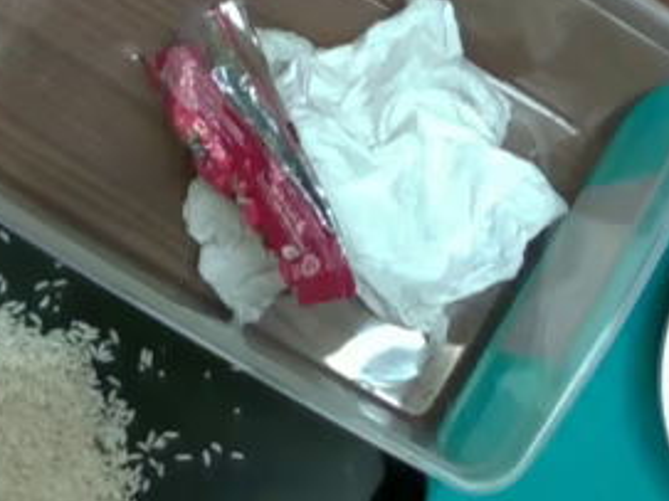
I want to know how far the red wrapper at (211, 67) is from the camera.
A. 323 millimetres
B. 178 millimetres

A.

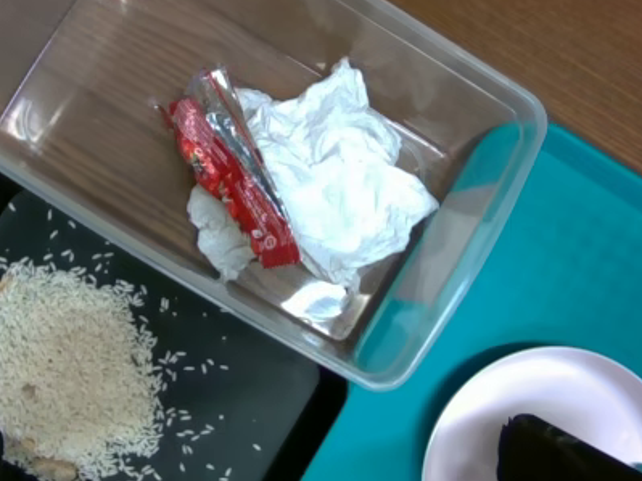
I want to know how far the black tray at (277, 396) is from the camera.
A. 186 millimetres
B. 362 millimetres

B.

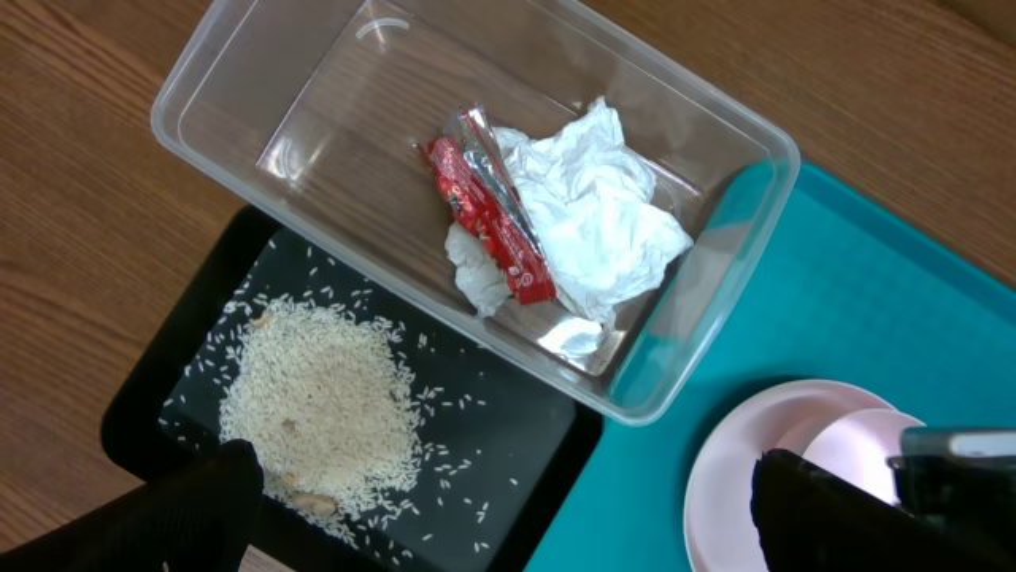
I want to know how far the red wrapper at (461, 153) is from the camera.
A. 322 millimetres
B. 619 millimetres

A.

